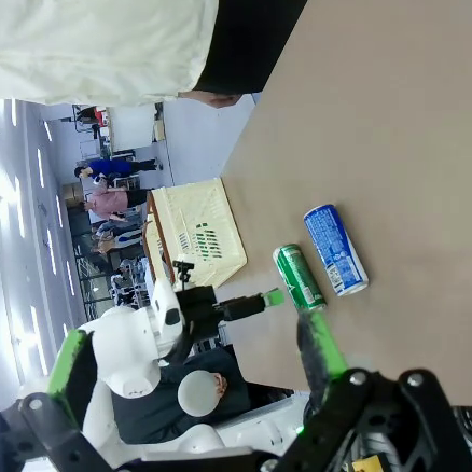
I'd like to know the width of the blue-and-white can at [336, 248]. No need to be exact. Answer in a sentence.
To fit around the blue-and-white can at [336, 248], the fingers should spread 5 cm.
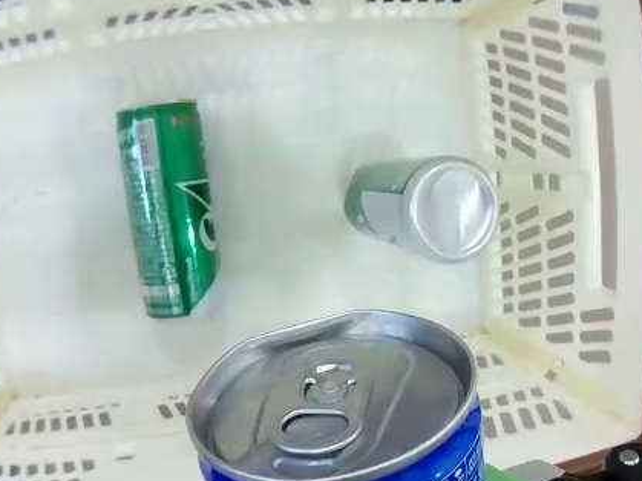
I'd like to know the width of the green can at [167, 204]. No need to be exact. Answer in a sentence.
To fit around the green can at [167, 204], the fingers should spread 5 cm.
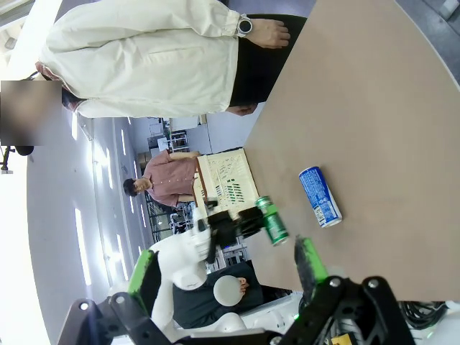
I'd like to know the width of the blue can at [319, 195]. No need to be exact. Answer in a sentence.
To fit around the blue can at [319, 195], the fingers should spread 5 cm.
